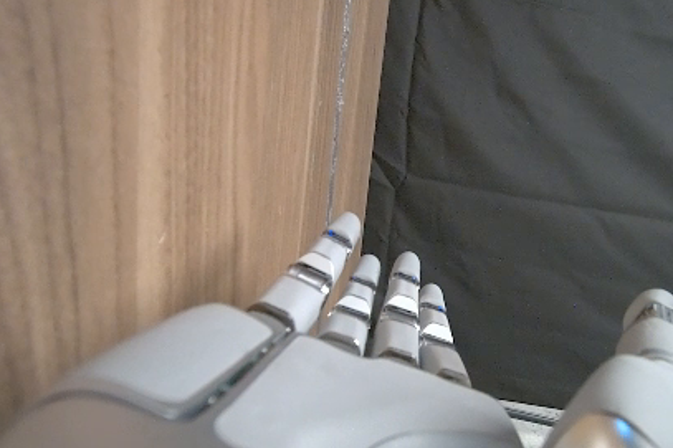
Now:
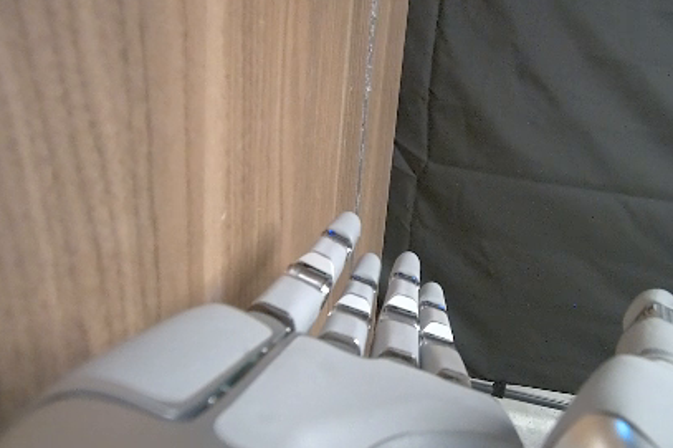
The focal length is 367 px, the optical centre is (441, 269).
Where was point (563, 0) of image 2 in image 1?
[540, 20]
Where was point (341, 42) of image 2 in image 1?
[308, 56]
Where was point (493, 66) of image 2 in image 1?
[472, 82]
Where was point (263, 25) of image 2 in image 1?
[212, 41]
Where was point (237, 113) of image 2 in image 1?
[179, 132]
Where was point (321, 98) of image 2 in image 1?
[284, 113]
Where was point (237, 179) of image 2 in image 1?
[179, 200]
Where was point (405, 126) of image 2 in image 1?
[384, 139]
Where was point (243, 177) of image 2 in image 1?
[188, 198]
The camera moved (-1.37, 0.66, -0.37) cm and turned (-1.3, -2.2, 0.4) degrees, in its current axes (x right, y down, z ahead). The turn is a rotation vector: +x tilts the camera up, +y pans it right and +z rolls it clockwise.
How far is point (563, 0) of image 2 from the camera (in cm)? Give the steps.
In image 1: (540, 20)
Lens distortion: small, but non-square pixels can throw off triangulation
Depth ≈ 60.8 cm
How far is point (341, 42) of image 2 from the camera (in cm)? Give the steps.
In image 1: (308, 56)
Lens distortion: small, but non-square pixels can throw off triangulation
Depth ≈ 27.1 cm
